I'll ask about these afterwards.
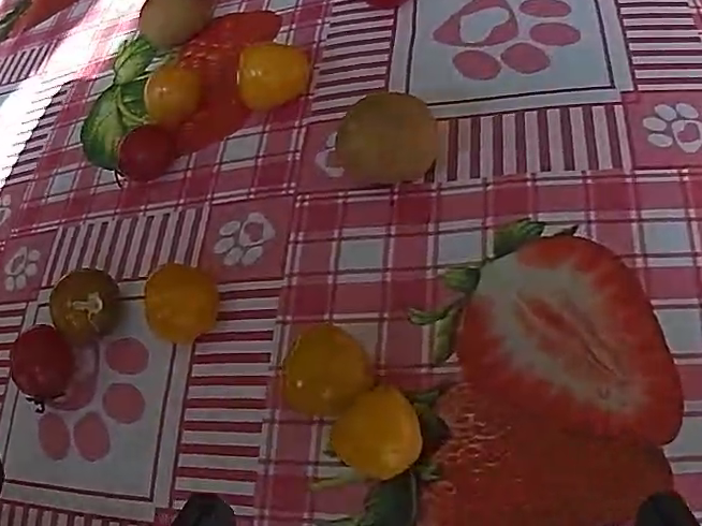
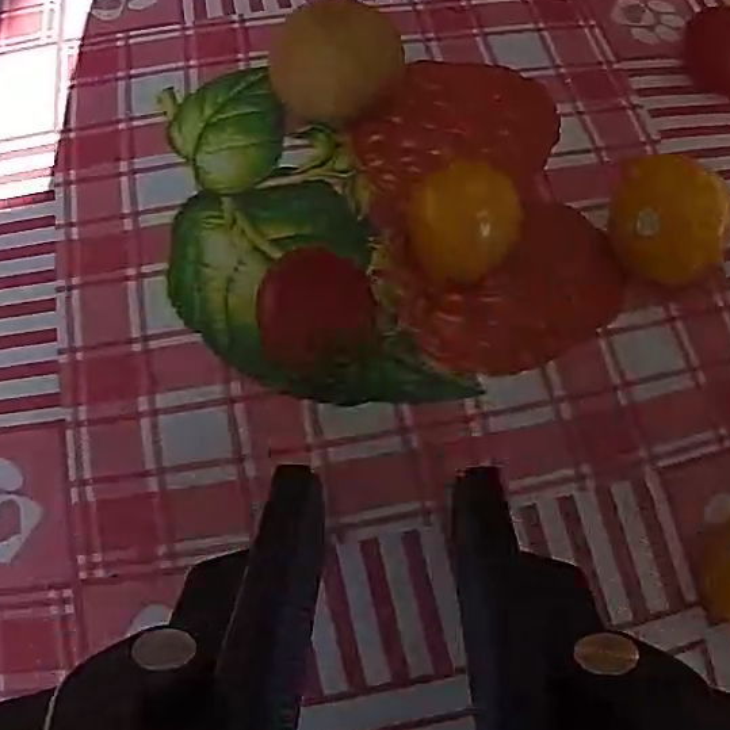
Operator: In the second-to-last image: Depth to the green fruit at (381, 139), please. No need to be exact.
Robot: 0.17 m.
